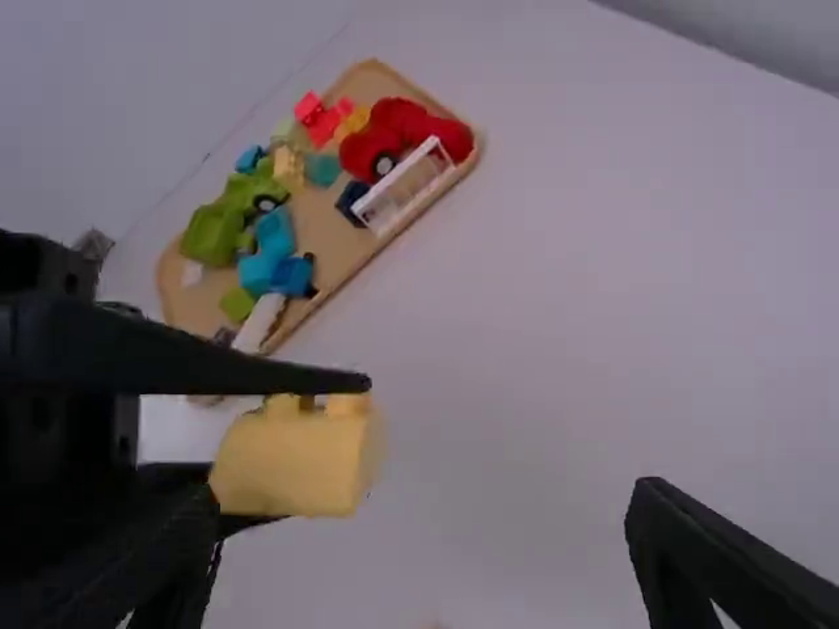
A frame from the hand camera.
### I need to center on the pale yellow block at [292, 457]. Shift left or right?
Looks like left.

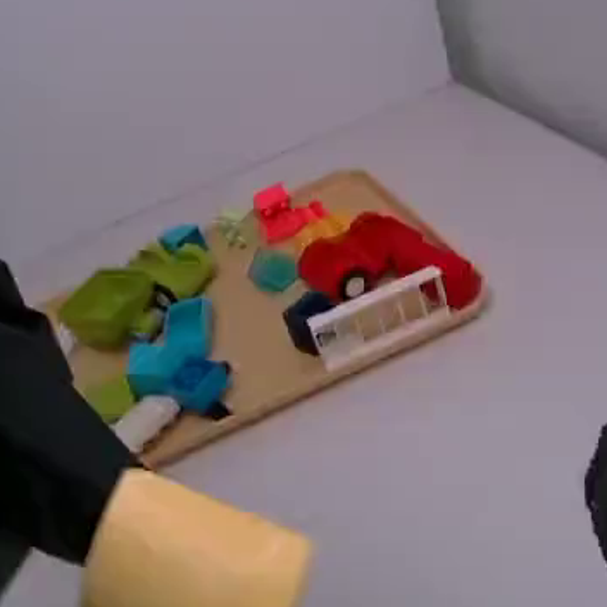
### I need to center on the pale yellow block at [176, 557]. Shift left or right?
Looks like left.

